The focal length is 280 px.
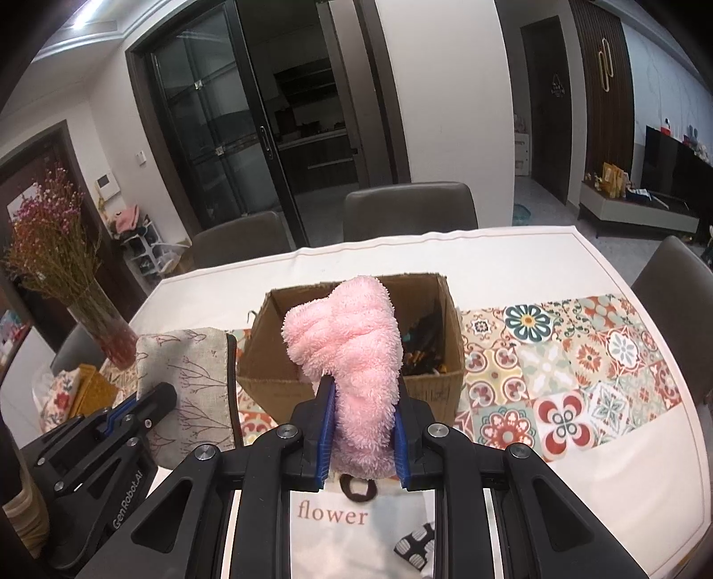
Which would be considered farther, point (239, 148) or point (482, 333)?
point (239, 148)

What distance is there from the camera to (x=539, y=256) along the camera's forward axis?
0.550m

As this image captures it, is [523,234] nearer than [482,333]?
No

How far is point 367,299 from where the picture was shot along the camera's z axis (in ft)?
0.372

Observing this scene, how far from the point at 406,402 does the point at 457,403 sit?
0.663ft

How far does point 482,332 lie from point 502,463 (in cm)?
40.9

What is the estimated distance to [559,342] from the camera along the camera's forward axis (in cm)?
37.8

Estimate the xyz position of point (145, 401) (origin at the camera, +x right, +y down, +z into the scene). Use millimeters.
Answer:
(-126, 56, 118)

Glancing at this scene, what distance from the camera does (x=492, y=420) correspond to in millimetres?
321

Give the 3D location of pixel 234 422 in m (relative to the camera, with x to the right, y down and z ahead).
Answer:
(-0.084, 0.076, 0.157)

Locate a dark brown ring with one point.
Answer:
(357, 488)

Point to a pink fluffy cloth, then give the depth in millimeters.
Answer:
[352,348], 101 millimeters

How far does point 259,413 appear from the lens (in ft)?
1.326

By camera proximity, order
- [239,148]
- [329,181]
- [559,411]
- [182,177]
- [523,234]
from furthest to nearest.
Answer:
[329,181], [182,177], [239,148], [523,234], [559,411]

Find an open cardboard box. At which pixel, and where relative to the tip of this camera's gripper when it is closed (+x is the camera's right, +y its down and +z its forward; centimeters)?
(268, 383), offset (-9.3, 4.0, 12.7)

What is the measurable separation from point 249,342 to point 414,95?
53.30 inches

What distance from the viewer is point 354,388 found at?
0.092m

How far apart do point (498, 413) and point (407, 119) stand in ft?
4.418

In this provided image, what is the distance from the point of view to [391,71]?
0.953 meters

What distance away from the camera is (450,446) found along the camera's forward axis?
0.067 metres
